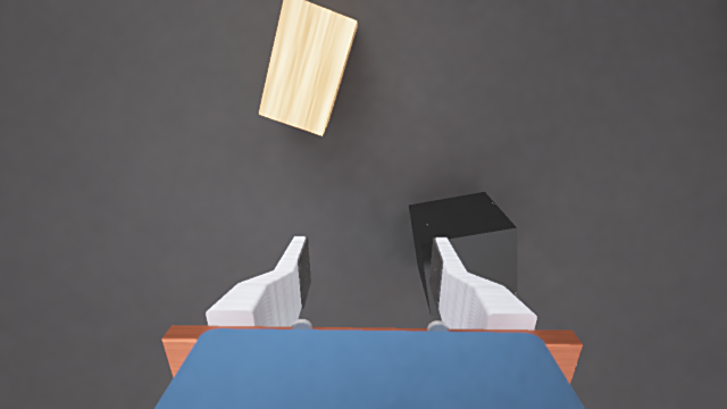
> hey which is further back, the block at (469, 239) or the surface at (243, 272)
the surface at (243, 272)
> Is the surface at (529, 141) further back in the scene than the surface at (519, 285)? Yes or no?
no
> the depth at the surface at (234, 167) in centimetres? Roughly is fine.
approx. 17 cm
